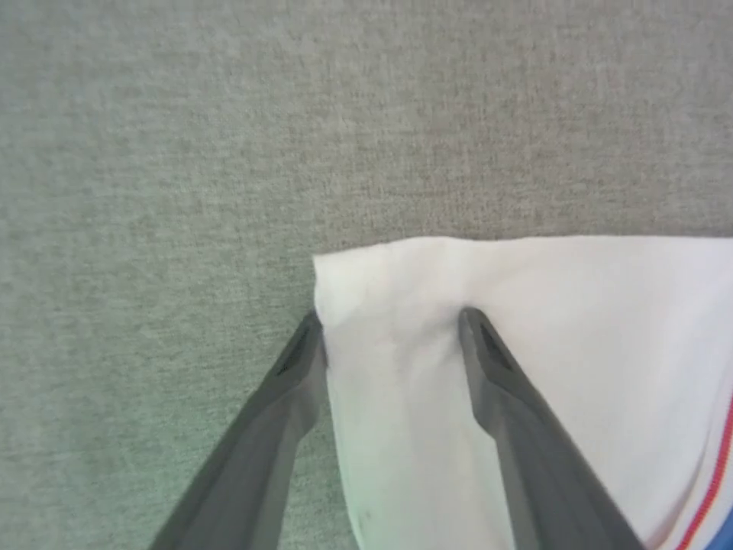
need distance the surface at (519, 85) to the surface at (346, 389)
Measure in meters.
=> 0.096 meters.
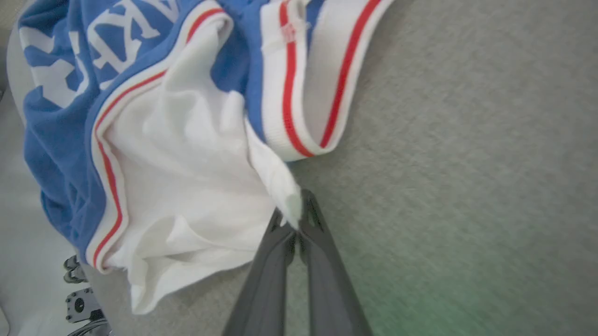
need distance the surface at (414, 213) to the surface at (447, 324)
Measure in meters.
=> 0.041 meters.
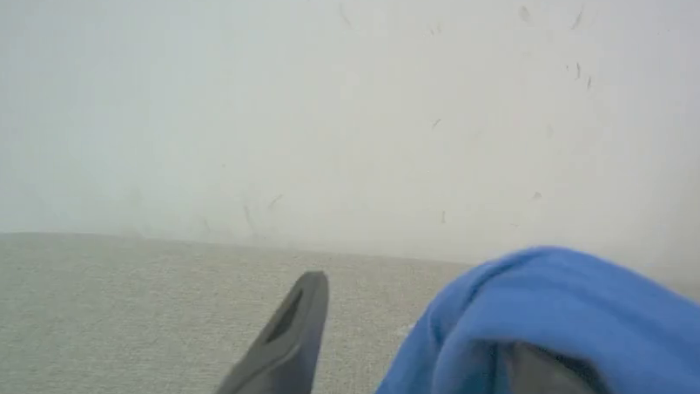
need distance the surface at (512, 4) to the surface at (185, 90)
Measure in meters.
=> 0.399 meters.
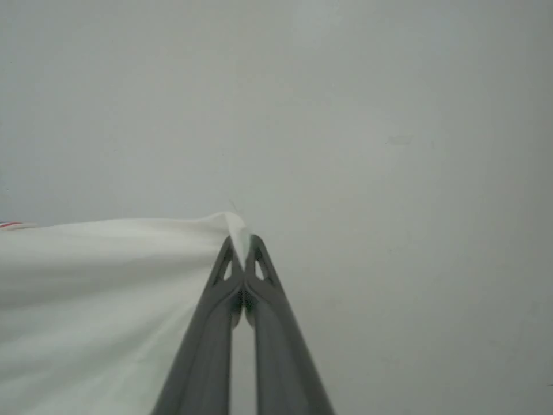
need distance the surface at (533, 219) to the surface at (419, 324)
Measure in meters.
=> 0.208 meters.
